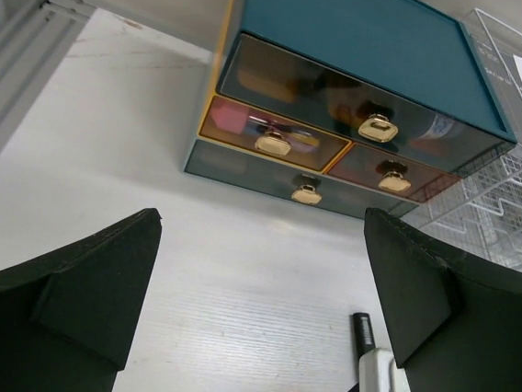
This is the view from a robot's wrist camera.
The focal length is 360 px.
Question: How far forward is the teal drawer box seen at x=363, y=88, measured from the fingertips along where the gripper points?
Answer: 7.5 inches

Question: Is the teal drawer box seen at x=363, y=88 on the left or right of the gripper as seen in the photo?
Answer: right

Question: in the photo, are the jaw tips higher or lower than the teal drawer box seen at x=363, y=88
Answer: lower

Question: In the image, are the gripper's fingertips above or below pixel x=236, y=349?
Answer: above

